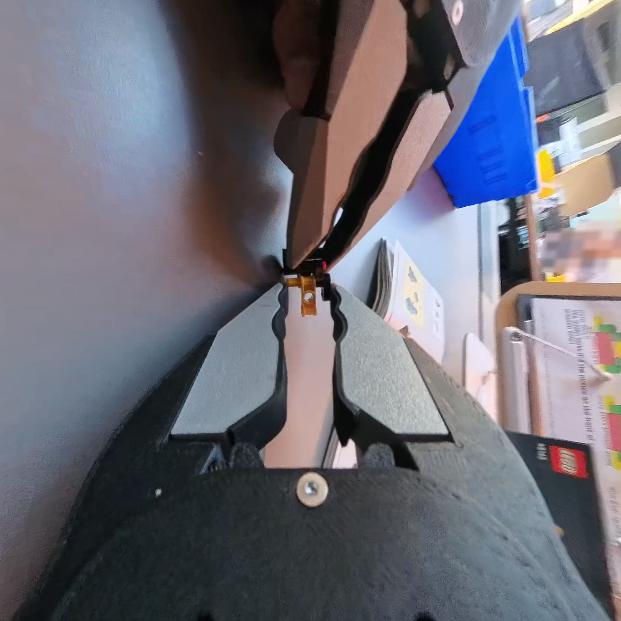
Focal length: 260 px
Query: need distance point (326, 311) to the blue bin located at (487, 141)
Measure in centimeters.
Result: 31.4
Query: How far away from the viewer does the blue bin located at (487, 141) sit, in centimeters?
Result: 31.1
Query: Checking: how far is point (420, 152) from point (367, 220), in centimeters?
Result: 4.1
